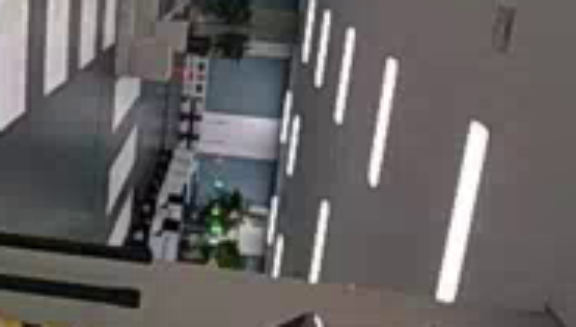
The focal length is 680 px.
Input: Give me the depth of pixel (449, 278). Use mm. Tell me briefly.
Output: Looking through the camera, pixel (449, 278) is about 4644 mm away.
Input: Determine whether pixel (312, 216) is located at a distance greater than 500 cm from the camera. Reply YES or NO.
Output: YES
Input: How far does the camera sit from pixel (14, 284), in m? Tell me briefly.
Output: Looking through the camera, pixel (14, 284) is about 2.405 m away.
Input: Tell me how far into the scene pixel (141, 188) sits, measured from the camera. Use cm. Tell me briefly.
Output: The distance between the lens and pixel (141, 188) is 1041.1 cm.
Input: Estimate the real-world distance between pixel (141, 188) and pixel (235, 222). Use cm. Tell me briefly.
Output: The distance of pixel (141, 188) from pixel (235, 222) is about 183.8 cm.
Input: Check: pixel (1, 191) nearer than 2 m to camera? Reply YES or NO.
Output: NO
